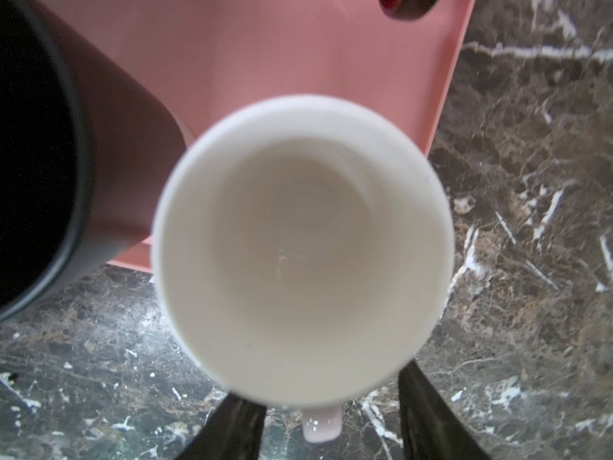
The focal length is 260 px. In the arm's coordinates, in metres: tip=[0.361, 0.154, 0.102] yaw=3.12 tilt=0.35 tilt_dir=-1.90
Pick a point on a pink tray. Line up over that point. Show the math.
Pink tray: pixel (219, 55)
Spot straight below the gripper: (316, 286)
Offset right in the picture ≈ -0.055 m
Offset up in the picture ≈ 0.135 m
Picture right, in the arm's axes = (cos(yaw), sin(yaw)) = (cos(3.12), sin(3.12)) = (-1.000, 0.022)
Picture up, in the arm's axes = (-sin(yaw), cos(yaw)) = (-0.022, -1.000)
Move = offset right × picture right + offset up × picture up = -0.055 × (-1.000, 0.022) + 0.135 × (-0.022, -1.000) = (0.052, -0.136) m
Target = tip + move = (0.361, 0.154) + (0.052, -0.136) = (0.413, 0.018) m
Length of the move = √(0.052² + (-0.136)²) = 0.146 m
Lined up before moving (within 0.02 m)? 0.146 ≥ 0.02, so no
